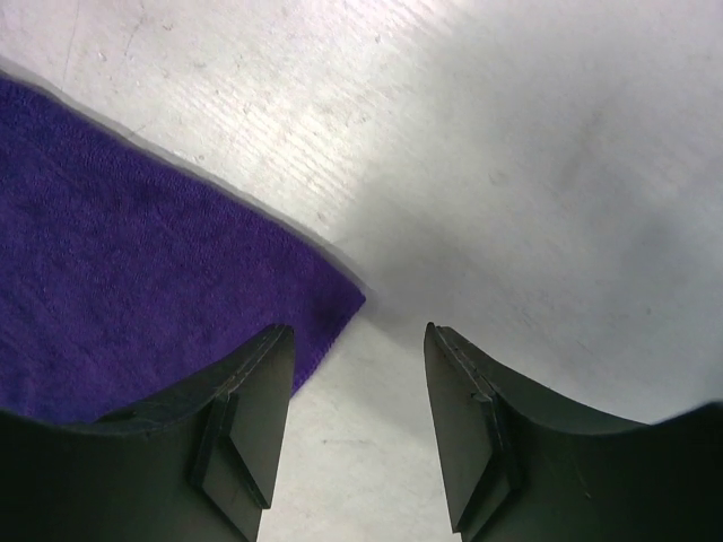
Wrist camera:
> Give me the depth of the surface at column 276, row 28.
13.4cm
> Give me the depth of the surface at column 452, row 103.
13.2cm
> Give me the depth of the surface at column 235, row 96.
14.6cm
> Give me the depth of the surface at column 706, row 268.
13.5cm
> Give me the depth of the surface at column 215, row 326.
18.8cm
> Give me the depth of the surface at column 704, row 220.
13.0cm
